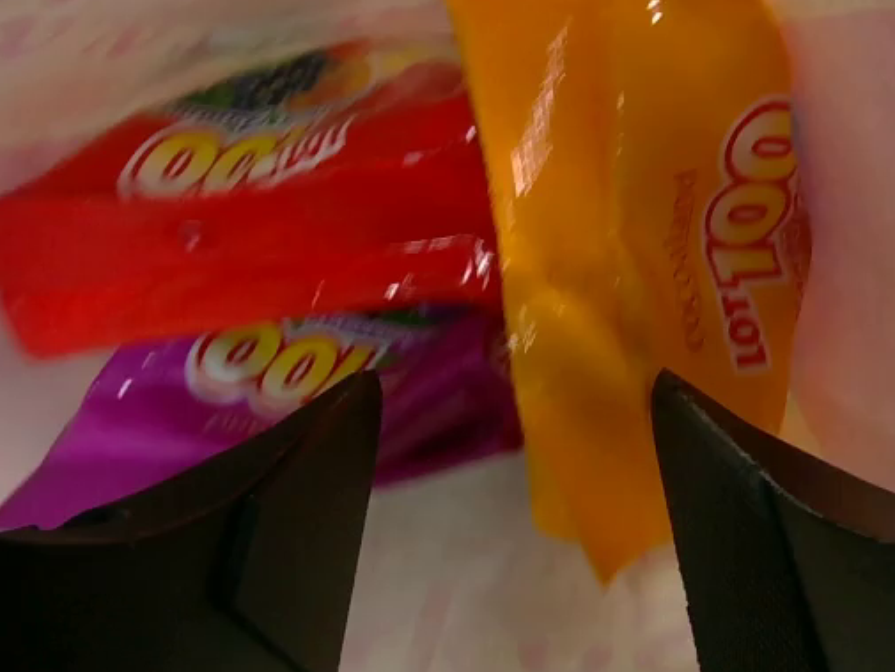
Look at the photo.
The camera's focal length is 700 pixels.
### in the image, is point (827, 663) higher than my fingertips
No.

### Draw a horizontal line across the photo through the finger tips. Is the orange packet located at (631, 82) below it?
No.

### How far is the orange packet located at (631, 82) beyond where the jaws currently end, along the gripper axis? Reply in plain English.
Measured along the approach axis, the fingertips are short of the orange packet located at (631, 82) by 0.054 m.

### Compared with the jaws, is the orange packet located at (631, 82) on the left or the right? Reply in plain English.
Relative to my fingers, the orange packet located at (631, 82) is on my right.

